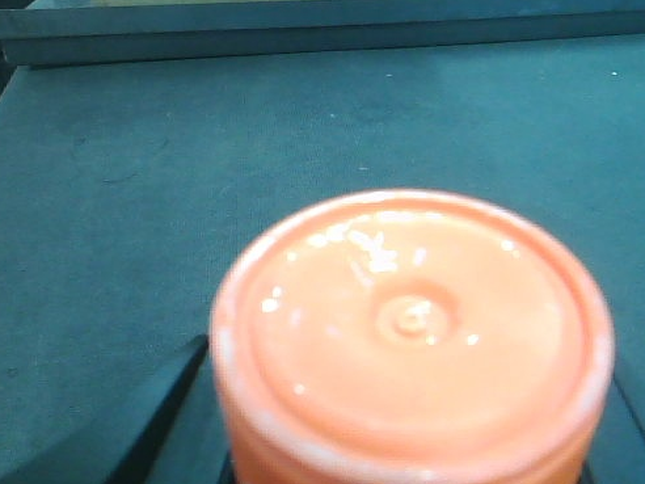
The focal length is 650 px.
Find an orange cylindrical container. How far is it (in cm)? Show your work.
Pixel: (412, 344)
Edges: (214, 362), (612, 362)
Size in the image = 612 − 214 = 398 px
Actual size ≈ 4.9 cm
Depth = focal length × actual size / size in the image = 650 × 4.9 / 398 = 8.0 cm
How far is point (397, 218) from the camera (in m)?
0.10
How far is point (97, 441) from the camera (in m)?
0.08
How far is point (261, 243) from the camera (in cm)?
9.5
